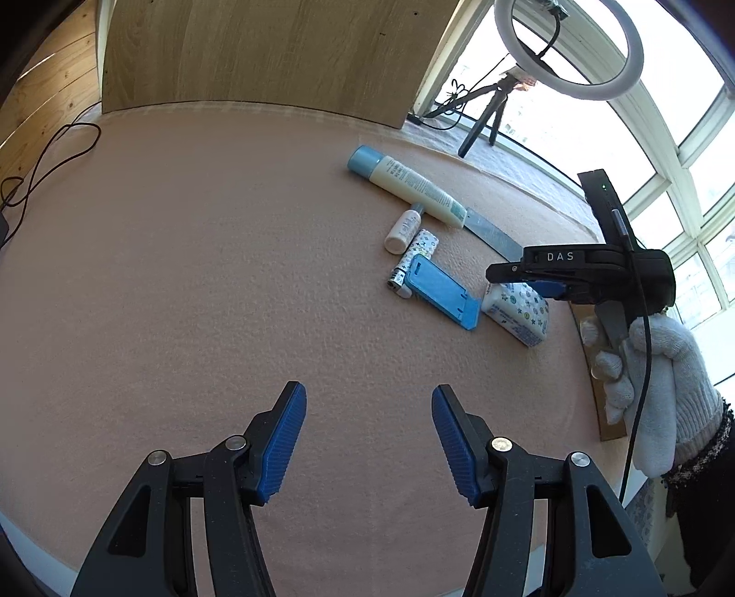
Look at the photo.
Which of these two is further from the camera: the point at <329, 363>, the tissue pack seen at <517, 312>? tissue pack seen at <517, 312>
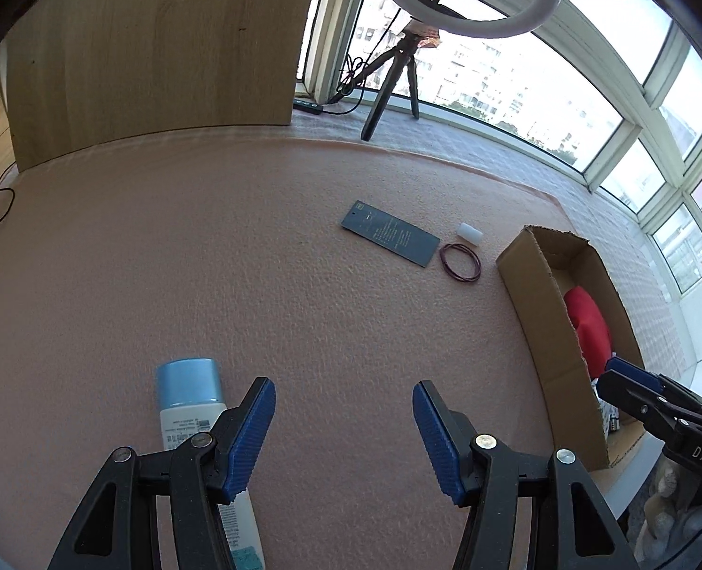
Which of these two is further from the camera: the lotion tube seen at <190, 385>, the dark card seen at <390, 232>? dark card
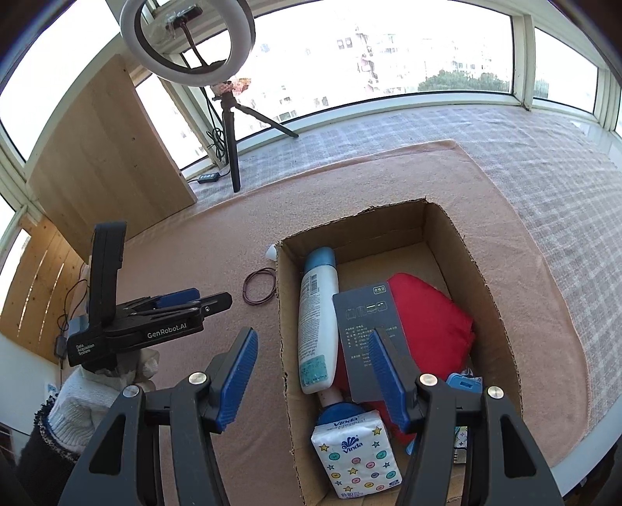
Which of these two is further from the camera: the point at <347, 427>, the point at <191, 96>? point at <191, 96>
